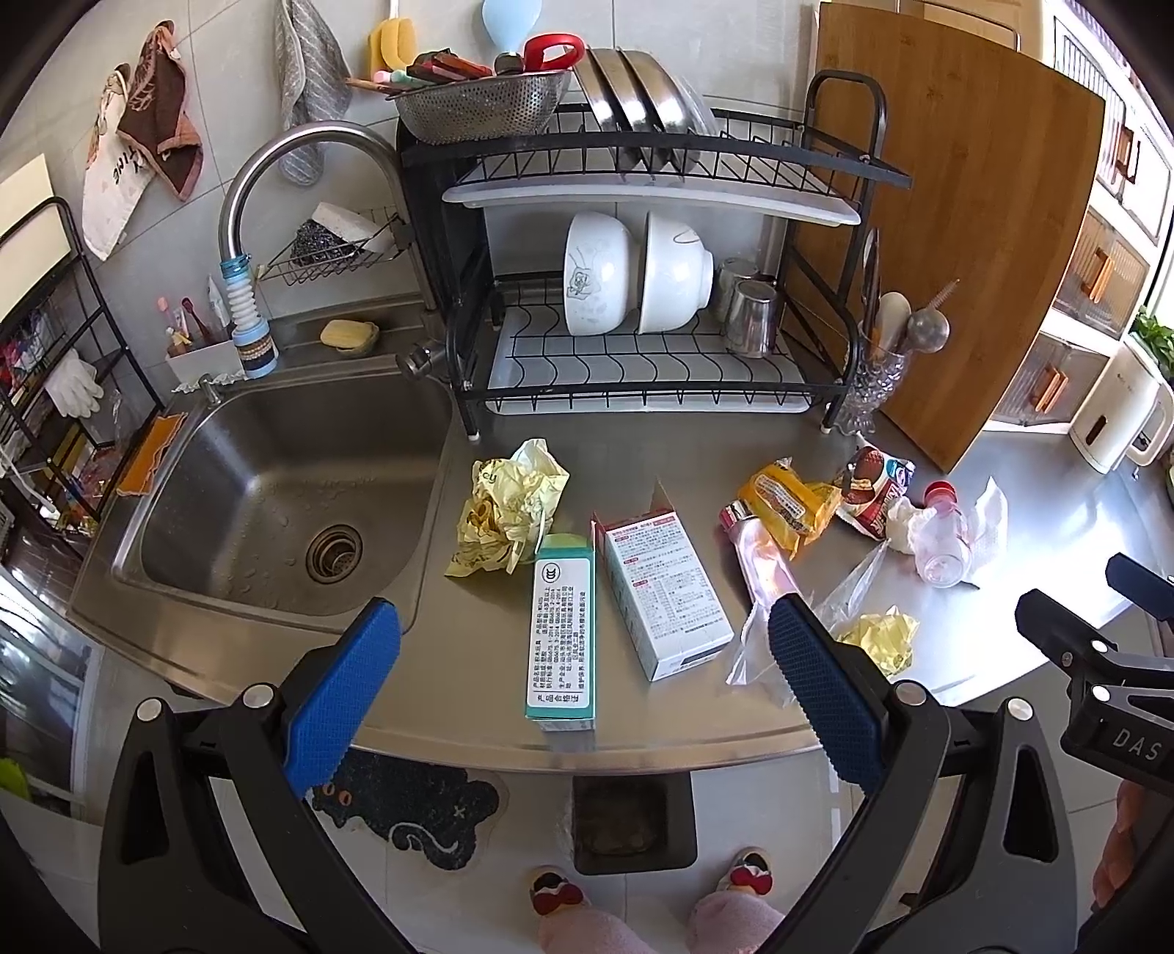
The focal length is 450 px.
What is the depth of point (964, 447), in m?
0.39
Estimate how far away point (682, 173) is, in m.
0.31
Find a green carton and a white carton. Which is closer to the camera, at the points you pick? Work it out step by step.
Green carton: pixel (562, 632), depth ~ 27.0 cm
White carton: pixel (665, 588), depth ~ 31.1 cm
Depths: 27.0 < 31.1
Closer: green carton
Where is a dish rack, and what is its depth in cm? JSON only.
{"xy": [649, 394], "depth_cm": 46.2}
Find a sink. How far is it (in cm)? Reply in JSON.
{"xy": [272, 492], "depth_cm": 72.6}
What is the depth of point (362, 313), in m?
0.62
